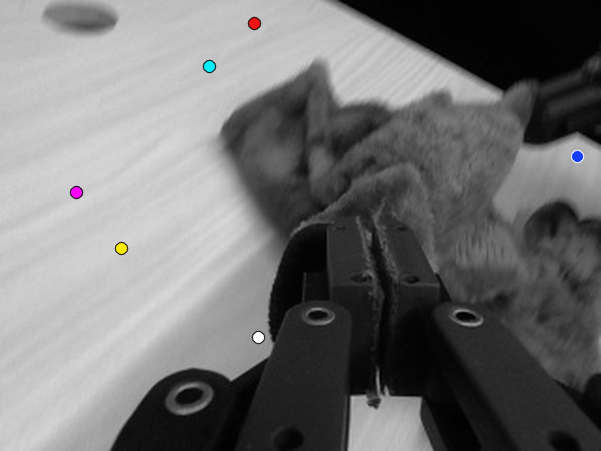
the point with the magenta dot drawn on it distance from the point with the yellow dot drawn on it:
44 millimetres
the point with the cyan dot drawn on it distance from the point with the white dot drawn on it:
225 millimetres
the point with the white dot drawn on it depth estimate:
188 millimetres
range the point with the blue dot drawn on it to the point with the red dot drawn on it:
327 millimetres
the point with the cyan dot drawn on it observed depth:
321 millimetres
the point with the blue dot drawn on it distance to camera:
360 millimetres
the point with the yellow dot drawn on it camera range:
203 millimetres
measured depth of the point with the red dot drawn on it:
385 millimetres
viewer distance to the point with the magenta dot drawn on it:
219 millimetres
